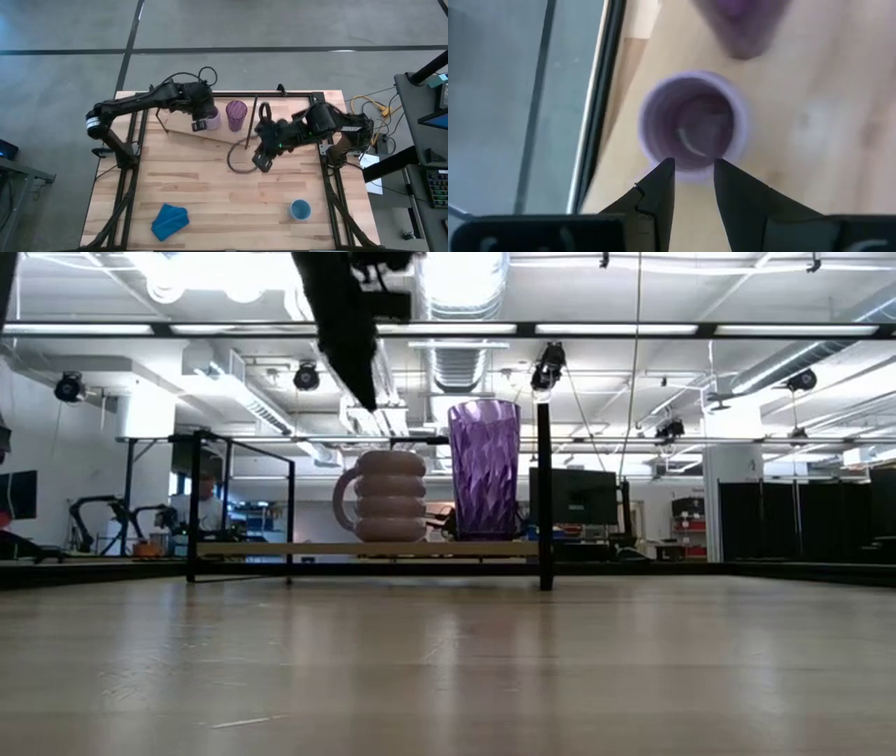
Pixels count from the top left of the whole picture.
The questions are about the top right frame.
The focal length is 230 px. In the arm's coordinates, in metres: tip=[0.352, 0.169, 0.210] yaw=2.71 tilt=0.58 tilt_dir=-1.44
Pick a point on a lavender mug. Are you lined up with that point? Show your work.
Lavender mug: at (693, 129)
Going straight down, the gripper lands at: (730, 162)
Error right in the image ≈ -0.040 m
Error up in the image ≈ 0.039 m
Image right, in the arm's axes = (cos(yaw), sin(yaw)) = (cos(2.71), sin(2.71)) = (-0.908, 0.418)
Image up, in the arm's axes = (-sin(yaw), cos(yaw)) = (-0.418, -0.908)
Move = error right × image right + error up × image up = -0.040 × (-0.908, 0.418) + 0.039 × (-0.418, -0.908) = (0.020, -0.052) m
Target = tip + move = (0.352, 0.169) + (0.020, -0.052) = (0.372, 0.117) m
Length of the move = √(0.020² + (-0.052)²) = 0.056 m
Lined up (within 0.02 m)? 0.056 ≥ 0.02, so no
